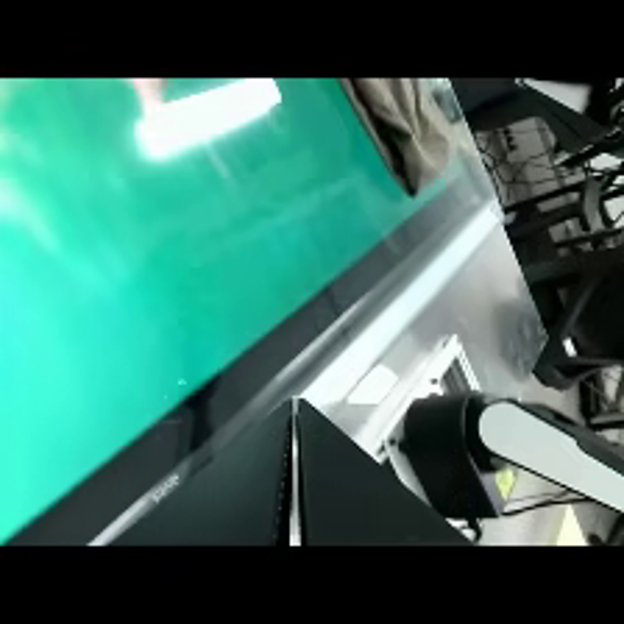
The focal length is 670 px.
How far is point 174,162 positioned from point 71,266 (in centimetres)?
16.0

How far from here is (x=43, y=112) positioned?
1.705 feet

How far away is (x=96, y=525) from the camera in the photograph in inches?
18.83

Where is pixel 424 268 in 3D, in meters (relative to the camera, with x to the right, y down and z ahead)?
(0.185, -0.075, 0.926)

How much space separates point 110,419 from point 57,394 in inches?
1.86

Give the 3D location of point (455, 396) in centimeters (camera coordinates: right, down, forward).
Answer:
(17.9, 8.1, 73.0)

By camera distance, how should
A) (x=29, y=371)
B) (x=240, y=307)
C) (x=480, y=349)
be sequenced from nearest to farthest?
1. (x=29, y=371)
2. (x=240, y=307)
3. (x=480, y=349)

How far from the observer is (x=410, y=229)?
36.70 inches

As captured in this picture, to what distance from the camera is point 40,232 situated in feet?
1.618

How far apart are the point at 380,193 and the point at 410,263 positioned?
0.104 metres

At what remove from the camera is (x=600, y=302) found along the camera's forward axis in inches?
75.62

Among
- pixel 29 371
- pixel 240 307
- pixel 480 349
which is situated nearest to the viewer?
pixel 29 371

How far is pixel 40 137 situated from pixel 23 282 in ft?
0.394

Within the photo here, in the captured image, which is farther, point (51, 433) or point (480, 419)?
point (480, 419)

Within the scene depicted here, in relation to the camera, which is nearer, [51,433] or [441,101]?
[51,433]

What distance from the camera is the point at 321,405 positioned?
2.215ft

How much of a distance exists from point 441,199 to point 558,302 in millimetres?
1126

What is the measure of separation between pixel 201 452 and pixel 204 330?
0.108 meters

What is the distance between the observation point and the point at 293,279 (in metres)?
0.711

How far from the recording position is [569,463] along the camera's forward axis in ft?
2.047

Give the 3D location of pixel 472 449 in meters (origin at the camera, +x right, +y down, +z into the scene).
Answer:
(0.187, 0.131, 0.690)

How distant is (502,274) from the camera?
111.7 centimetres

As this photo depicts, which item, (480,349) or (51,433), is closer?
(51,433)
